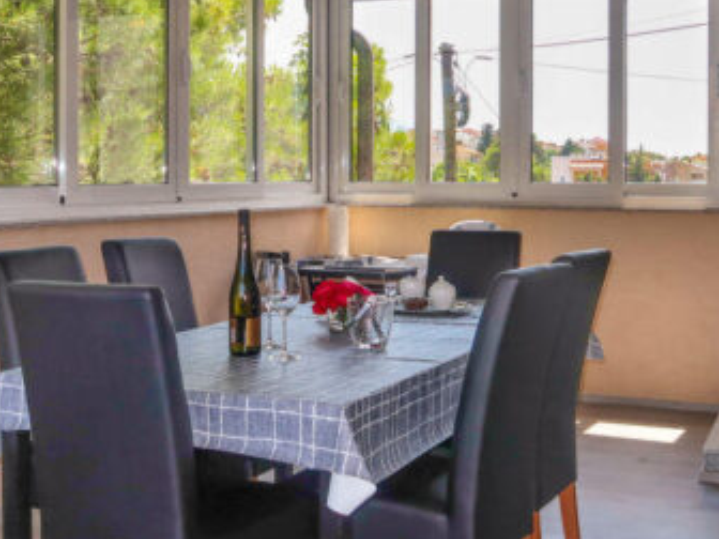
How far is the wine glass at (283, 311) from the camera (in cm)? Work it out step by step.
Endpoints: (288, 262), (282, 362)
True size ≈ 25.3 cm
Apparent size = √((288 - 282)² + (362 - 262)²) = 100 px
Focal length ≈ 1100 px
Depth = focal length × true size / apparent size = 1100 × 25.3 / 100 = 278.3 cm
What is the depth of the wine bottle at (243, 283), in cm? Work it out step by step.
Endpoints: (245, 209), (245, 356)
True size ≈ 36.7 cm
Apparent size = 356 - 209 = 147 px
Depth = focal length × true size / apparent size = 1100 × 36.7 / 147 = 274.6 cm
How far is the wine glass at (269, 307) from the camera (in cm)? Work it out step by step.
Endpoints: (269, 251), (269, 350)
True size ≈ 24.8 cm
Apparent size = 350 - 251 = 99 px
Depth = focal length × true size / apparent size = 1100 × 24.8 / 99 = 275.6 cm
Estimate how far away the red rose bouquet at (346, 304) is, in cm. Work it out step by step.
Endpoints: (361, 284), (330, 328)
True size ≈ 14.4 cm
Apparent size = √((361 - 330)² + (328 - 284)²) = 54 px
Depth = focal length × true size / apparent size = 1100 × 14.4 / 54 = 293.3 cm
